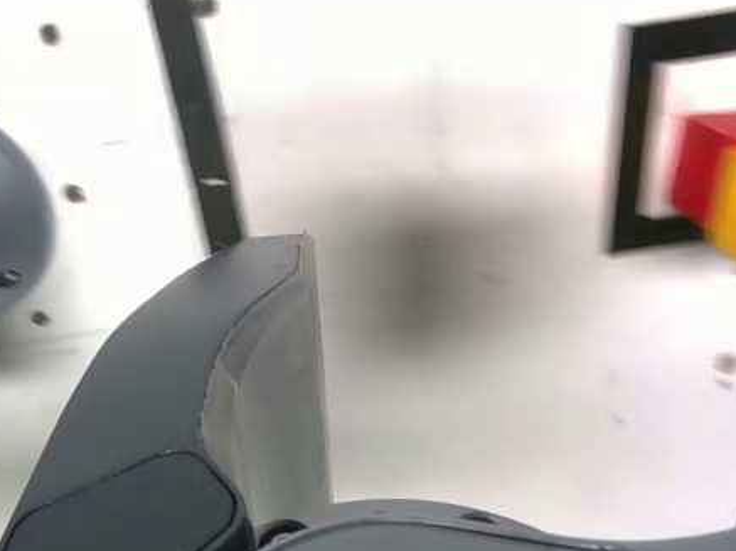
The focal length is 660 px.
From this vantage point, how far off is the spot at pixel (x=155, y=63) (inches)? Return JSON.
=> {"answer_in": 10.4}
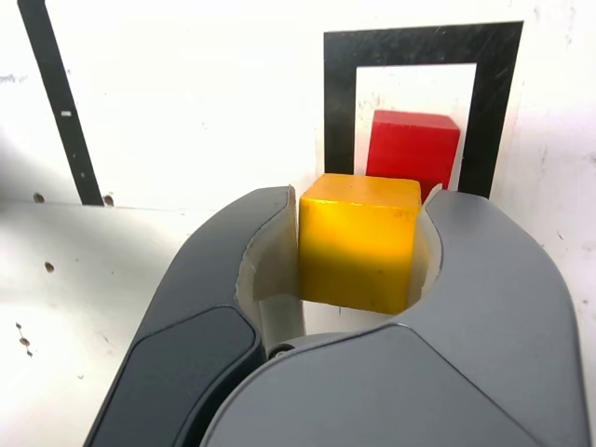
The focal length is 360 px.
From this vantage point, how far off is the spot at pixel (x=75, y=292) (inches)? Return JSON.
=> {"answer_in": 12.8}
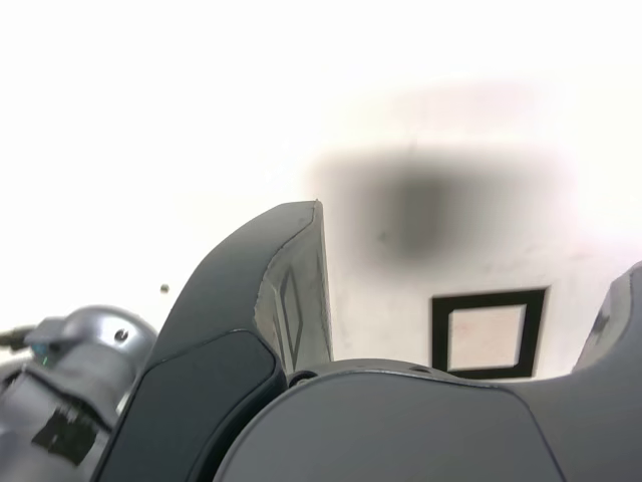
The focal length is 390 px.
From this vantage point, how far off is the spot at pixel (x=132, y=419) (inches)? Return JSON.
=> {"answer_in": 2.4}
